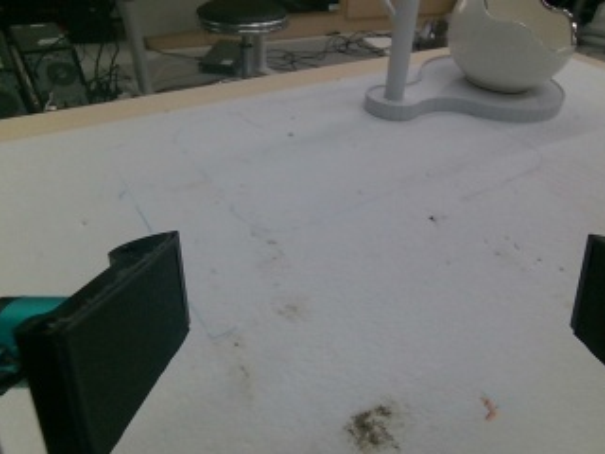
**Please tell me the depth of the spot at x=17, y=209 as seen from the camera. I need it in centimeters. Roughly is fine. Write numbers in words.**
twenty-eight centimetres

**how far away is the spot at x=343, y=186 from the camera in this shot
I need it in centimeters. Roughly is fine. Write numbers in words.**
thirty-one centimetres

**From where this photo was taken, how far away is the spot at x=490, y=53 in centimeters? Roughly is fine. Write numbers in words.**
forty centimetres

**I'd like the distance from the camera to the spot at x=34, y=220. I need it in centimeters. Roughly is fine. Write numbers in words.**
twenty-seven centimetres

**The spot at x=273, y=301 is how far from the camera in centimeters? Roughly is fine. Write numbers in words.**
twenty-three centimetres

